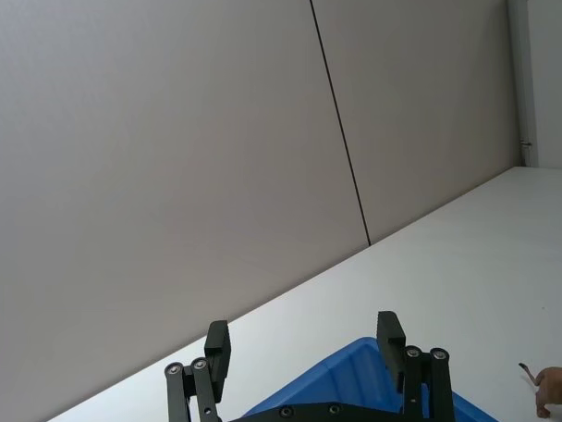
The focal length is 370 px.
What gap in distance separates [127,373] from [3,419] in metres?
0.138

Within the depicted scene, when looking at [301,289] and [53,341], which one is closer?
[53,341]

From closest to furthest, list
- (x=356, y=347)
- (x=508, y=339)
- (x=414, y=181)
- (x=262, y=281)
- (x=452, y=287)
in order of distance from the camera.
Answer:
(x=356, y=347) < (x=508, y=339) < (x=452, y=287) < (x=262, y=281) < (x=414, y=181)

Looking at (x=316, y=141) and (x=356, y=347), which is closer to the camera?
(x=356, y=347)

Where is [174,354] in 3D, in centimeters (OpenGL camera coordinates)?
(-14.9, -20.1, -51.0)

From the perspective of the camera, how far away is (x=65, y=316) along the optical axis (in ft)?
1.488

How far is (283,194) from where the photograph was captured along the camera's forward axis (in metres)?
0.569

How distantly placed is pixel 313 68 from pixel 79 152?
1.159 ft

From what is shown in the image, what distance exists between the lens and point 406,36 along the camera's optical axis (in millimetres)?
632

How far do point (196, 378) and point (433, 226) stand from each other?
0.602 metres

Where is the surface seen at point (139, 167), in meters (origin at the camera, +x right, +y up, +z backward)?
(-0.182, 0.055, -0.467)

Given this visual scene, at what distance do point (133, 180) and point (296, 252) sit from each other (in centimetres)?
27.1

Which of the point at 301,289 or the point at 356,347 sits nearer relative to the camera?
the point at 356,347

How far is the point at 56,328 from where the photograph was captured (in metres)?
0.451

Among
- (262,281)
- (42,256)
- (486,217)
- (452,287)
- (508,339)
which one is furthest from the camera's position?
(486,217)

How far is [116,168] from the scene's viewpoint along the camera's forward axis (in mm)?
456

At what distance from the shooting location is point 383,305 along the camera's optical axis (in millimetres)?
488

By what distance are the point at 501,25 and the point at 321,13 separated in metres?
0.447

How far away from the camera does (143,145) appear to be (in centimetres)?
46.6

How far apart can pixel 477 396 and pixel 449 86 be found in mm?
574

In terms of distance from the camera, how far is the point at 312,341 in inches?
18.11

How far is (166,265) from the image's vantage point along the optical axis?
1.649 feet

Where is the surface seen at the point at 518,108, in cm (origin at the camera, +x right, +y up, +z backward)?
(51.8, 22.3, -78.1)
